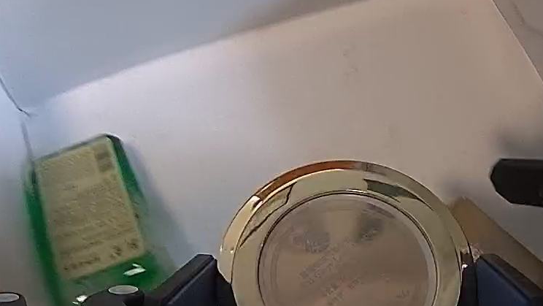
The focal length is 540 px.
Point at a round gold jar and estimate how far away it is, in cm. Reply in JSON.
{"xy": [347, 294], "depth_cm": 13.9}
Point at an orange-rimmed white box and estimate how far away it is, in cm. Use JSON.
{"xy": [404, 11], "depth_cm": 32.4}
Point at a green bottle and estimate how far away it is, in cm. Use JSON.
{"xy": [87, 209], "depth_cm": 19.4}
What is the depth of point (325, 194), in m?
0.152
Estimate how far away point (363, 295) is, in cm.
13.9
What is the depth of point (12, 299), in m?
0.085
